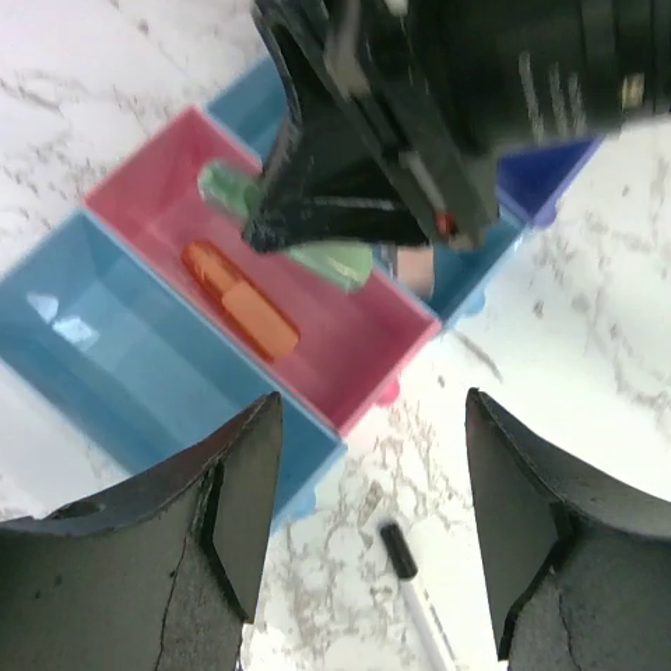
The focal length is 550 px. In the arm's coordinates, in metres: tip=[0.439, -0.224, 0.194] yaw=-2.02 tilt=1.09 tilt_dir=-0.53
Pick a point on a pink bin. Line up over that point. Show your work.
Pink bin: pixel (359, 338)
Going straight down, the gripper lands at: (341, 425)
Error right in the picture ≈ 0.016 m
Error up in the picture ≈ 0.055 m
Picture right, in the arm's axes = (cos(yaw), sin(yaw)) = (cos(-2.02), sin(-2.02)) = (-0.434, -0.901)
Picture up, in the arm's axes = (-sin(yaw), cos(yaw)) = (0.901, -0.434)
Move = error right × picture right + error up × picture up = 0.016 × (-0.434, -0.901) + 0.055 × (0.901, -0.434) = (0.043, -0.038) m
Target = tip + move = (0.439, -0.224) + (0.043, -0.038) = (0.482, -0.262) m
Distance to move = √(0.043² + (-0.038)²) = 0.057 m
Lined up already (within 0.02 m)? 0.057 ≥ 0.02, so no
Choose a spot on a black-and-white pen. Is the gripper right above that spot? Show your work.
Black-and-white pen: pixel (421, 608)
Going straight down, the gripper lands at: (341, 425)
Error right in the picture ≈ 0.051 m
Error up in the picture ≈ -0.101 m
Picture right, in the arm's axes = (cos(yaw), sin(yaw)) = (cos(-2.02), sin(-2.02)) = (-0.434, -0.901)
Picture up, in the arm's axes = (-sin(yaw), cos(yaw)) = (0.901, -0.434)
Move = error right × picture right + error up × picture up = 0.051 × (-0.434, -0.901) + (-0.101) × (0.901, -0.434) = (-0.113, -0.002) m
Target = tip + move = (0.439, -0.224) + (-0.113, -0.002) = (0.326, -0.226) m
Distance to move = √((-0.113)² + (-0.002)²) = 0.113 m
Lined up (within 0.02 m)? 0.113 ≥ 0.02, so no
